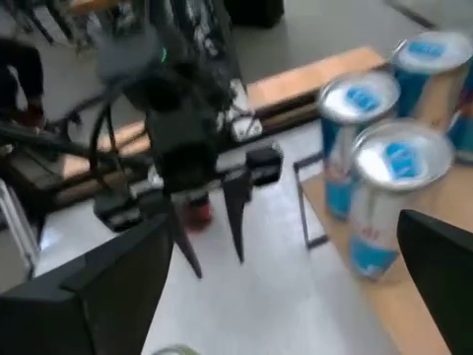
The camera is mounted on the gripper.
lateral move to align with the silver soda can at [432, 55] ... 12 cm right
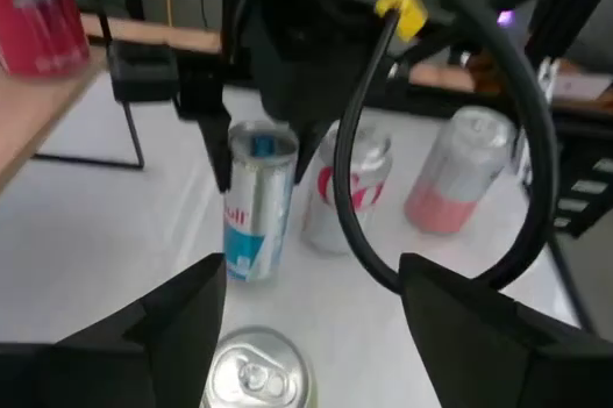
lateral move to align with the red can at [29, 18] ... 18 cm left
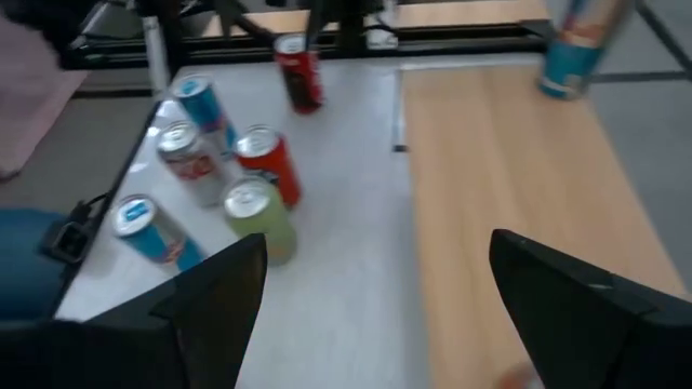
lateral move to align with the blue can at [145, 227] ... 22 cm left
